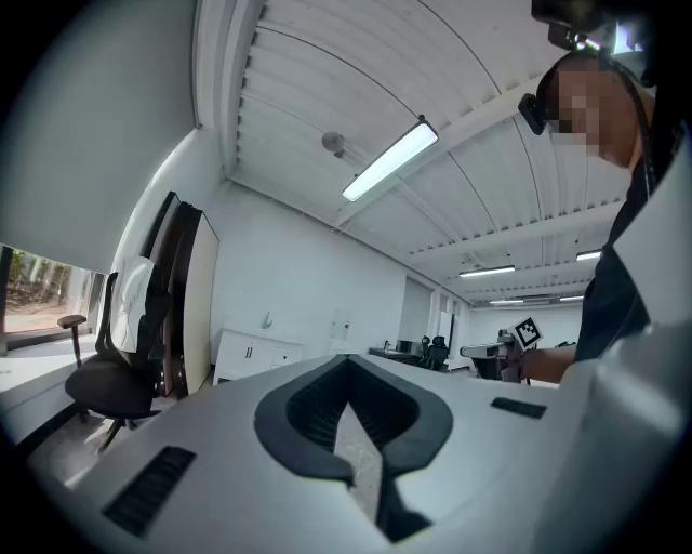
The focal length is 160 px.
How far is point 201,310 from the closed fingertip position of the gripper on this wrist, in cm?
222.1

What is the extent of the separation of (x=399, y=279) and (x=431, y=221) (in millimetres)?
1734

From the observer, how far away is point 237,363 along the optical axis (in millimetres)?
1585

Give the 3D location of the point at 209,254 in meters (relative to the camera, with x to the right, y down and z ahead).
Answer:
(-1.677, -0.260, 1.653)

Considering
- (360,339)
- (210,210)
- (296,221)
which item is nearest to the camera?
(210,210)

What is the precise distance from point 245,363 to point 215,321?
770 millimetres

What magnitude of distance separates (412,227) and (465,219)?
917 millimetres

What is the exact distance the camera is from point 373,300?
337.3 cm

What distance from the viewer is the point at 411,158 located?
1190 mm

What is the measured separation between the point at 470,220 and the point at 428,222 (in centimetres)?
68.7

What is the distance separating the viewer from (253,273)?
7.389ft

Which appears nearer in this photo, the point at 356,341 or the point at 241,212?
the point at 241,212

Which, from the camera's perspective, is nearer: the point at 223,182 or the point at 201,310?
the point at 201,310

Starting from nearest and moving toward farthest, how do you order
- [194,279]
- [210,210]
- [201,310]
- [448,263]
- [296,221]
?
[194,279] → [201,310] → [210,210] → [296,221] → [448,263]

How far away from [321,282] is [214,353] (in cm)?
197.8

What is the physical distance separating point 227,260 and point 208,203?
0.909m

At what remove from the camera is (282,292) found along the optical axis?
244.7 cm

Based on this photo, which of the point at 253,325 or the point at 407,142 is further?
the point at 253,325

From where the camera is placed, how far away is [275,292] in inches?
93.98

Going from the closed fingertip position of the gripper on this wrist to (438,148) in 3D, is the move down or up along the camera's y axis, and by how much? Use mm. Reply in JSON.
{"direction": "up", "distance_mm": 1235}

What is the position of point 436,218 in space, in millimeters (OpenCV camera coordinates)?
(1441, -939, 2383)

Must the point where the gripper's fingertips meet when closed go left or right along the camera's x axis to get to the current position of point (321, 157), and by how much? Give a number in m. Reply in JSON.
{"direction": "left", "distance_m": 0.325}

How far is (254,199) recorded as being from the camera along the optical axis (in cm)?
236.3

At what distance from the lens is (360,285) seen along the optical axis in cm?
325.1

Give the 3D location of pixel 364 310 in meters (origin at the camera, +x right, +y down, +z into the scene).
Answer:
(0.360, 0.678, 3.227)

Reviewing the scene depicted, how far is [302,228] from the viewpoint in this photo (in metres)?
2.759

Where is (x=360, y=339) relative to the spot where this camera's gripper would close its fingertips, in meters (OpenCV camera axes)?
(0.258, 1.177, 2.962)
